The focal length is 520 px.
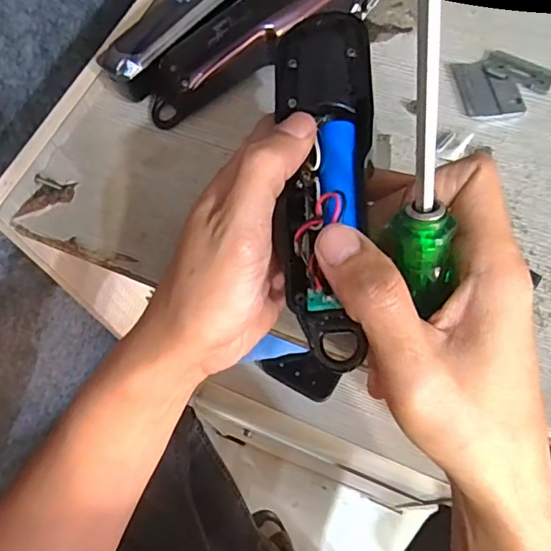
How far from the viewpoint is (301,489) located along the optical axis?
3.594 feet

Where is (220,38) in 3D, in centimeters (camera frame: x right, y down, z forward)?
(-3.5, -14.8, 32.5)

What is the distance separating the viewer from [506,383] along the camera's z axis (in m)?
0.20

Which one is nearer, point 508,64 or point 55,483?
point 55,483

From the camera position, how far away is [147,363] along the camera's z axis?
23.9 cm

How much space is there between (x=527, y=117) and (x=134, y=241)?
10.13 inches

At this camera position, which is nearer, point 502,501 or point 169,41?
point 502,501

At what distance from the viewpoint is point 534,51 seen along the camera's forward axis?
0.35 metres

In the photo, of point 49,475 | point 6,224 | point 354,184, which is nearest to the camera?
point 354,184

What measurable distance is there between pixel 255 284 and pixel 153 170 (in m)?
0.15

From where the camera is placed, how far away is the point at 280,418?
0.81 m

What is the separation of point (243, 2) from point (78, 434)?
279mm

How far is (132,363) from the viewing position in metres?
0.24

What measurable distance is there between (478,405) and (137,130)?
273mm

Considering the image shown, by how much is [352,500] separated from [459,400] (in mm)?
967

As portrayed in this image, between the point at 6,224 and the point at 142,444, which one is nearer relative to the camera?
the point at 142,444

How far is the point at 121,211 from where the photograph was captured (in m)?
0.32

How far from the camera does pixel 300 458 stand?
1.11 m

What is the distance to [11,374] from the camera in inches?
21.79

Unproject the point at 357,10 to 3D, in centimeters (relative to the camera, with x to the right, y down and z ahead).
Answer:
(5.7, -18.5, 36.3)

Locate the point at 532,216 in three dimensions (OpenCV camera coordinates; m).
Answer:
(0.149, -0.034, 0.302)

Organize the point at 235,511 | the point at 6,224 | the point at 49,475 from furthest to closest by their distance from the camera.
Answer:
the point at 235,511, the point at 6,224, the point at 49,475
